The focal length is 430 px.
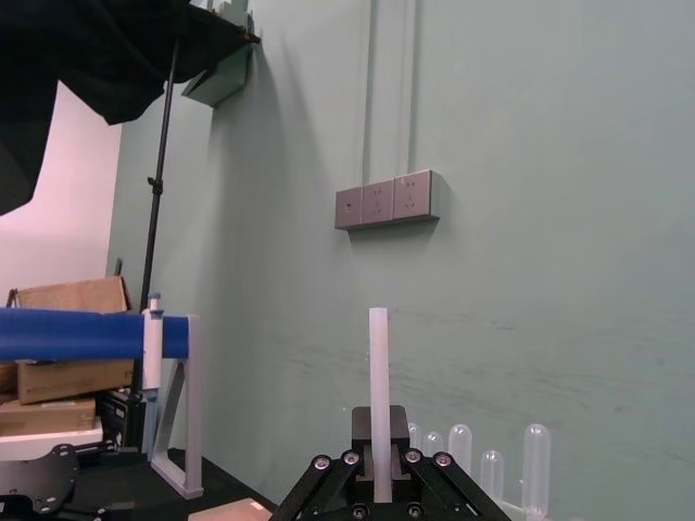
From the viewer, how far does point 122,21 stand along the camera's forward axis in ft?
3.75

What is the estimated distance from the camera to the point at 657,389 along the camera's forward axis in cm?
54.5

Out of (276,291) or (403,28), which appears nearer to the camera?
(403,28)

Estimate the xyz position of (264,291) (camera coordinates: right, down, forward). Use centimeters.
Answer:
(-25.0, 6.9, 122.8)

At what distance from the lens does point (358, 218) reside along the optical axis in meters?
0.93

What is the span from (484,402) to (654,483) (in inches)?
9.61

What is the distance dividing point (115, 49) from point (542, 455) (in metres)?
1.41

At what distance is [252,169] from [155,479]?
3.037ft

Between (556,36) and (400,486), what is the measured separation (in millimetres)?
773

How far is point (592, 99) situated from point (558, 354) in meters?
0.39

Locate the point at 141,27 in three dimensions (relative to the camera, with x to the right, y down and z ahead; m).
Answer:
(-0.581, -0.664, 1.171)

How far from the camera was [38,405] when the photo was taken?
1580 millimetres

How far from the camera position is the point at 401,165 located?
897 mm

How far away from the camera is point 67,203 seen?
229.5 cm

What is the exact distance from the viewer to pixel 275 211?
123.1cm

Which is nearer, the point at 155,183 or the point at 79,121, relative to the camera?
the point at 155,183

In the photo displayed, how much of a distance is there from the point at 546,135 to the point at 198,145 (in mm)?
1367

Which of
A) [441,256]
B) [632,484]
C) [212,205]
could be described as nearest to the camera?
[632,484]

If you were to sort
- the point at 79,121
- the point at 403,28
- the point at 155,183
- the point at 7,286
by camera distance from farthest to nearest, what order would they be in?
the point at 79,121
the point at 7,286
the point at 155,183
the point at 403,28

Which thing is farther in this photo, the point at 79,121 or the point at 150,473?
the point at 79,121

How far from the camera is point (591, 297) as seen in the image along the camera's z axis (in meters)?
0.61

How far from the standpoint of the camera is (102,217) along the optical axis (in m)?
2.41

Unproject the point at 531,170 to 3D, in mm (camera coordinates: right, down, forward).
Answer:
(294, -158, 696)
